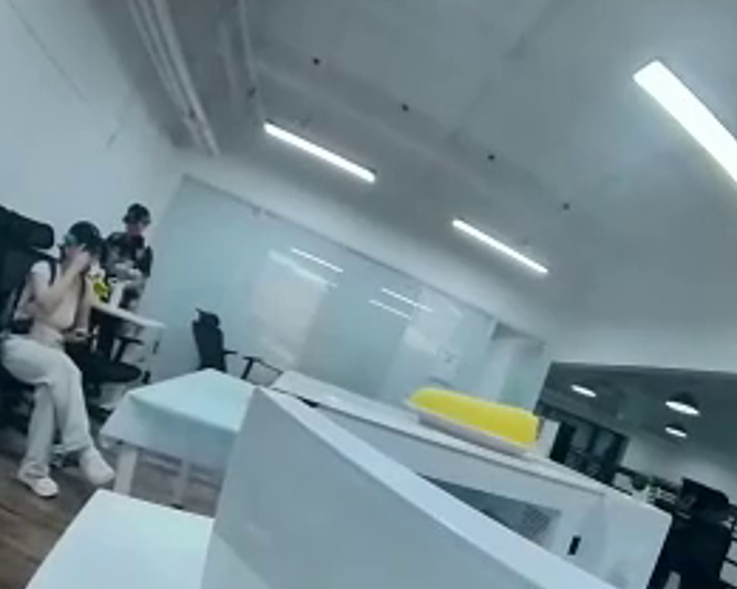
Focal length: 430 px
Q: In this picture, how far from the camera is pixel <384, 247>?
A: 584.2 centimeters, roughly.
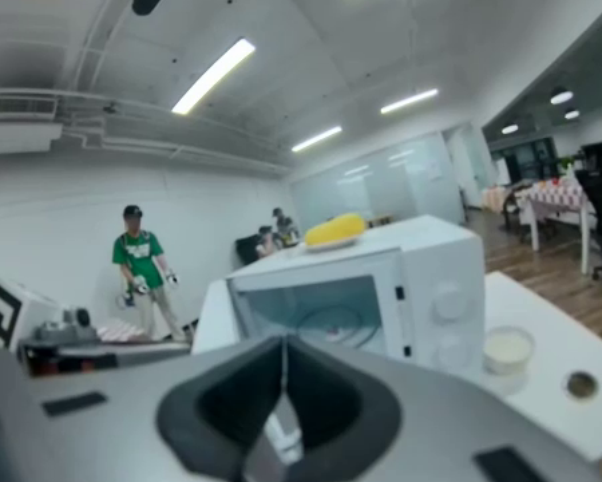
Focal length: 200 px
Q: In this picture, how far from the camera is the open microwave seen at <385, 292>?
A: 28.1 centimeters, roughly.
